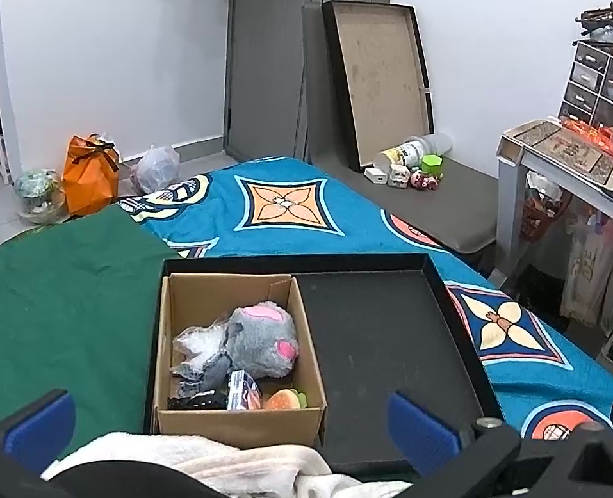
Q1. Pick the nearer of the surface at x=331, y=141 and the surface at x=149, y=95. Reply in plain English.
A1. The surface at x=331, y=141 sits closer.

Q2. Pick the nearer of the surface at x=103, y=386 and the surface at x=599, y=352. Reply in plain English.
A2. The surface at x=103, y=386 sits closer.

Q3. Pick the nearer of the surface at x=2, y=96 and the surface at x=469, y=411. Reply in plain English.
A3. The surface at x=469, y=411 sits closer.

